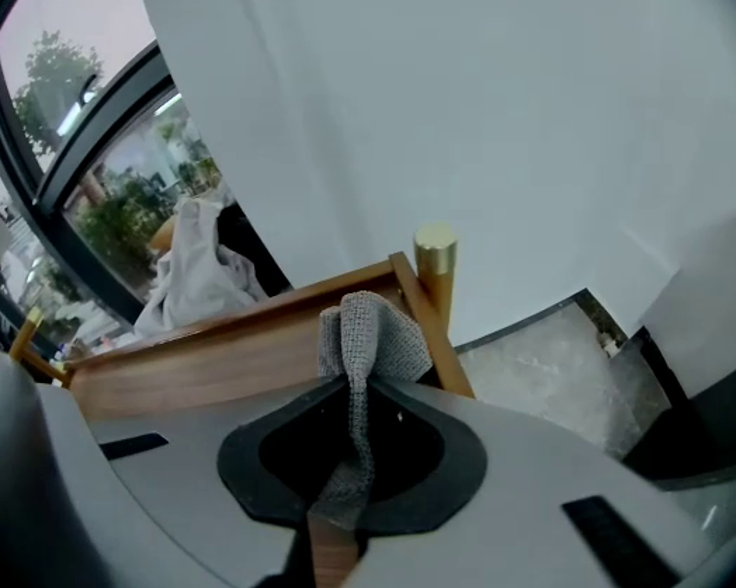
Which sits in front relative to the camera, the spot at x=381, y=253 or the spot at x=309, y=96?
[A] the spot at x=381, y=253
[B] the spot at x=309, y=96
[B] the spot at x=309, y=96
I'd like the distance from the camera to the spot at x=181, y=381.
[A] 5.0 cm
[B] 13.4 cm
[C] 8.2 cm
[B] 13.4 cm
the depth at the spot at x=540, y=278?
[A] 22.0 cm
[B] 78.2 cm
[C] 33.5 cm
[D] 51.2 cm
[D] 51.2 cm
